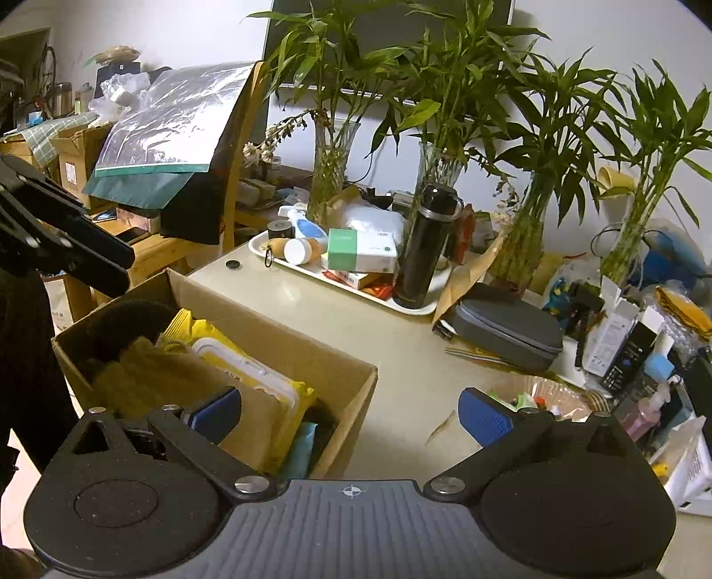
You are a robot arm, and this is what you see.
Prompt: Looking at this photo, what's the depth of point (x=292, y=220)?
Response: around 31.7 inches

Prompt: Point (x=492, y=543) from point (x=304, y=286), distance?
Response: around 24.9 inches

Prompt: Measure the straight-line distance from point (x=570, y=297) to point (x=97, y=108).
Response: around 63.6 inches

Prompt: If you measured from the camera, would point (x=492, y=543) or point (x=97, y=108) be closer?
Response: point (x=492, y=543)

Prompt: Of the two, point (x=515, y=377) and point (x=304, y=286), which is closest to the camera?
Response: point (x=515, y=377)

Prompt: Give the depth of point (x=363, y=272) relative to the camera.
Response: around 25.9 inches

